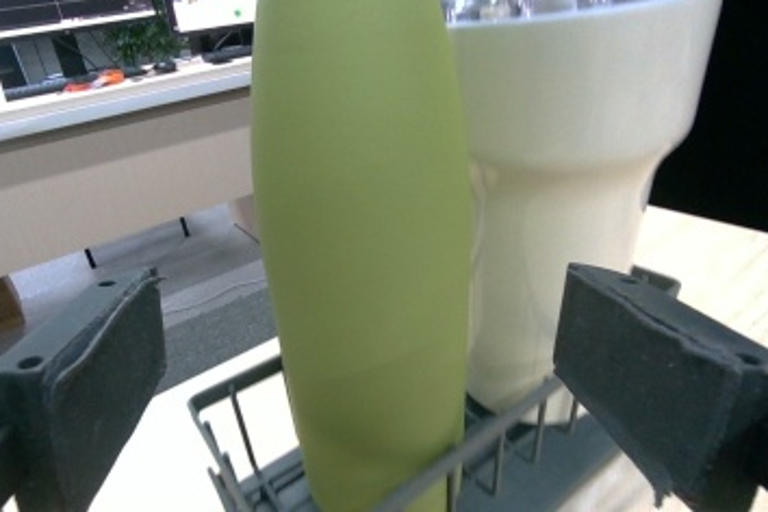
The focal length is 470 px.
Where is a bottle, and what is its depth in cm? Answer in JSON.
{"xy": [363, 192], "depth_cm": 11.8}
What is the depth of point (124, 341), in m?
0.081
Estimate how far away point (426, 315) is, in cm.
13.8
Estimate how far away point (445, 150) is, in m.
0.123
